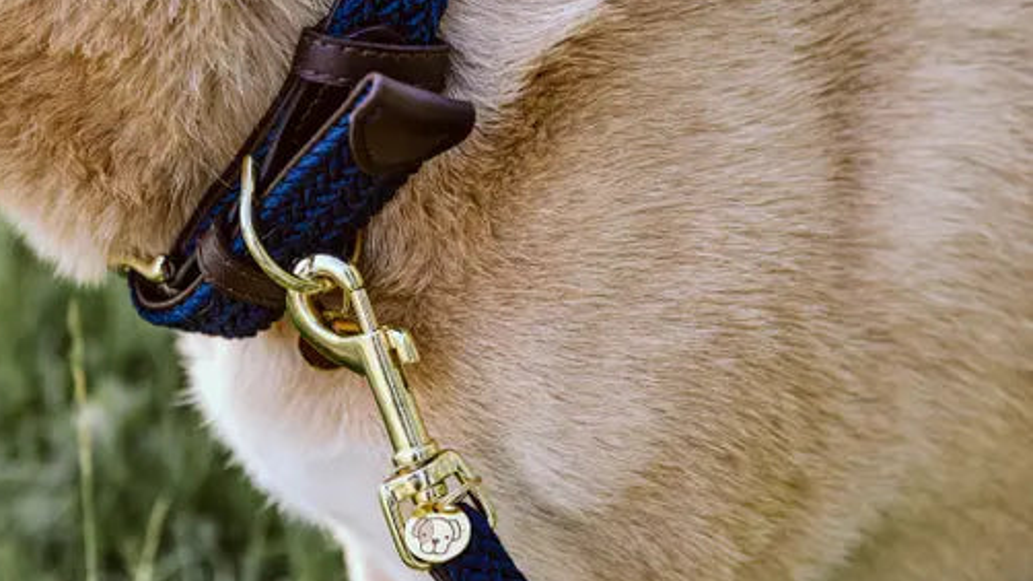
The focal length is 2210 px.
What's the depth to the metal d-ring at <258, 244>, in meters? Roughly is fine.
The range from the camera to the metal d-ring at <258, 244> is 0.50 meters.
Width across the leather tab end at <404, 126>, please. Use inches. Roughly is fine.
The span of the leather tab end at <404, 126> from edge to edge is 1 inch.
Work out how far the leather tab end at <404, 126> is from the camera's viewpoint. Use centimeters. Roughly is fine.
The leather tab end at <404, 126> sits 49 centimeters from the camera.
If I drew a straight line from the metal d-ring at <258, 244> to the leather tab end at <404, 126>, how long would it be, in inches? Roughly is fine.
Measured point to point, the metal d-ring at <258, 244> and the leather tab end at <404, 126> are 2 inches apart.
